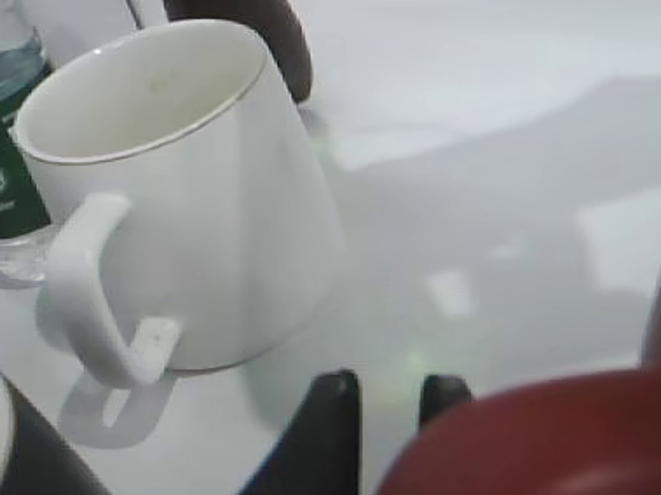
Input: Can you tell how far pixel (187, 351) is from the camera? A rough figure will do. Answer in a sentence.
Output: The distance from the camera to pixel (187, 351) comes out to 27 cm.
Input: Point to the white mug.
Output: (185, 190)
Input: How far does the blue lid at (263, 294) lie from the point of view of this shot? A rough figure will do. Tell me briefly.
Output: The camera can't see the blue lid from here.
